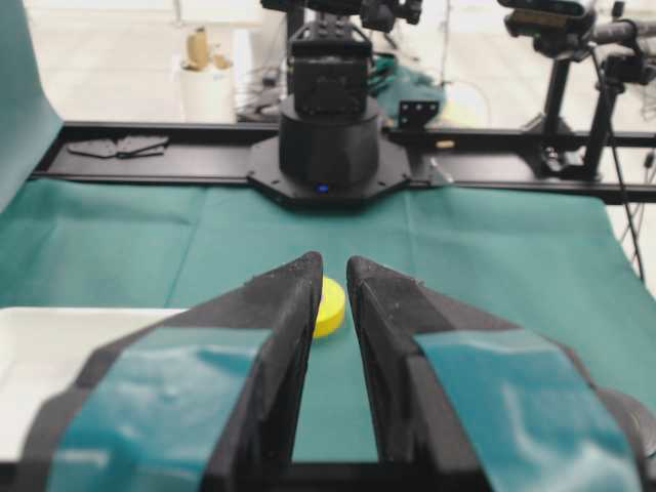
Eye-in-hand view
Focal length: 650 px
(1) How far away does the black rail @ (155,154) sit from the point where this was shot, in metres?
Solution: 0.938 m.
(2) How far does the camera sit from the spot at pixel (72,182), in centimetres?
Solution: 85.6 cm.
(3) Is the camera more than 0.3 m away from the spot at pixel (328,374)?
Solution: Yep.
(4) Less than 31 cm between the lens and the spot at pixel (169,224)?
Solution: Nope.
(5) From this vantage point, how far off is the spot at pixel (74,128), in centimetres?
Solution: 98.5 cm.
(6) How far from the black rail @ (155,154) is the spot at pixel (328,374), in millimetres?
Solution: 517 mm.
